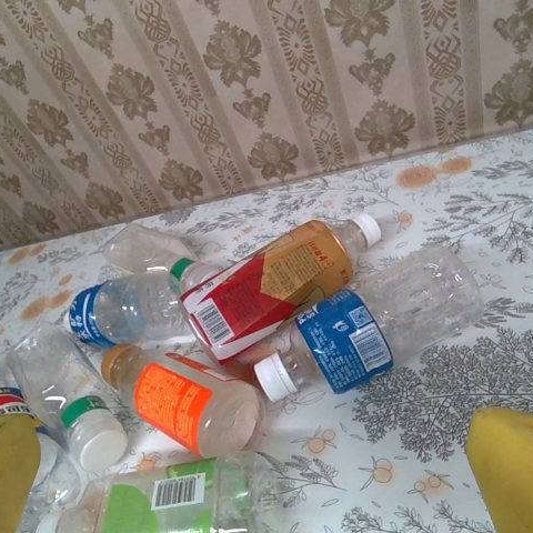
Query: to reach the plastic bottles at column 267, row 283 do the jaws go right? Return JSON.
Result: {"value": true}
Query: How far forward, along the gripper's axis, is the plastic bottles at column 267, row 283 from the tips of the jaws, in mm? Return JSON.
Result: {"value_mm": 235}
